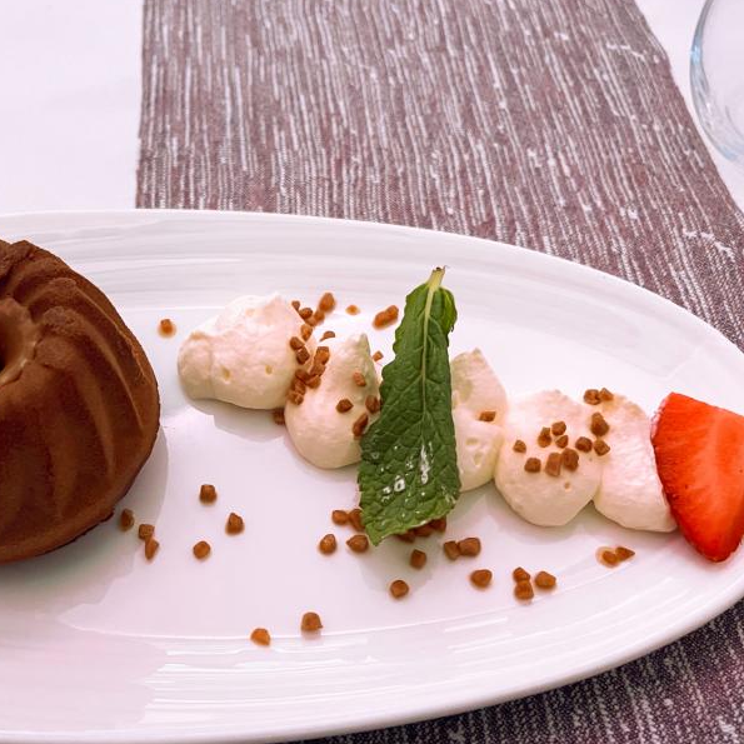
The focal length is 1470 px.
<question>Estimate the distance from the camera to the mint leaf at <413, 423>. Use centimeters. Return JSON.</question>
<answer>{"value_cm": 32.6}</answer>
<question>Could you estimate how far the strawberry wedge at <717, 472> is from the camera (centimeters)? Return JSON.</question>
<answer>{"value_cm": 32.5}</answer>
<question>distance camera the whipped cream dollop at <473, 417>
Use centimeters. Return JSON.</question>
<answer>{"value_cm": 34.0}</answer>
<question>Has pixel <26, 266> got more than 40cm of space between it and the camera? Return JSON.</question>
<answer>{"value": false}</answer>
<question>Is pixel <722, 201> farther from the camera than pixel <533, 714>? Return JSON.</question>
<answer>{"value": true}</answer>
